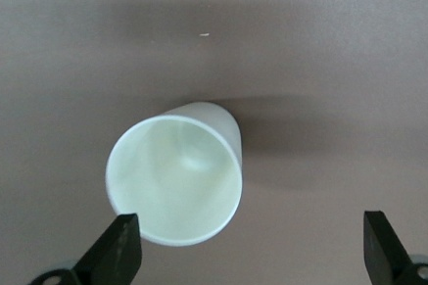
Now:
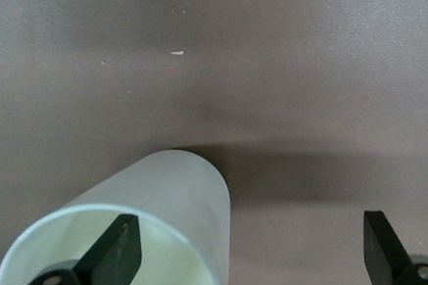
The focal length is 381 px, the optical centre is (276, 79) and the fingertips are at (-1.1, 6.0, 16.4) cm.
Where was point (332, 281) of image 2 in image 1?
[312, 197]
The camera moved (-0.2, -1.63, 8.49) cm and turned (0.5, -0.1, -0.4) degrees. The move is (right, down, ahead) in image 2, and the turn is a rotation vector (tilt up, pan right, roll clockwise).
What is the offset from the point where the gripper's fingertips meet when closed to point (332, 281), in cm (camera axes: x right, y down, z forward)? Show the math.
In image 1: (312, 197)
Lens distortion: small
Without the rotation = (312, 197) rotated by (-0.5, 0.1, 0.4) degrees = (312, 201)
Parallax in y = 201 - 281 = -80 px
Pixels from centre = 201 - 79 = 122 px
Depth = (focal length * move down - pixels from centre * move ahead) / parallax = (381 * (-1.63) - 122 * 8.49) / (-80) = (-621.03 - 1035.78) / (-80) = -1656.81 / (-80) = 20.7 cm
Right of the camera = (x - centre x) * depth / focal length = (332 - 276) * 20.7 / 381 = 3.0 cm
Down from the camera = (y - centre y) * depth / focal length = (281 - 79) * 20.7 / 381 = 11.0 cm
From the fingertips = (right, down, depth) - fingertips = (3.0, 11.0, 20.7) - (-1.1, 6.0, 16.4) = (4.1, 5.0, 4.3) cm
Would the fingertips close on that exact spot? no
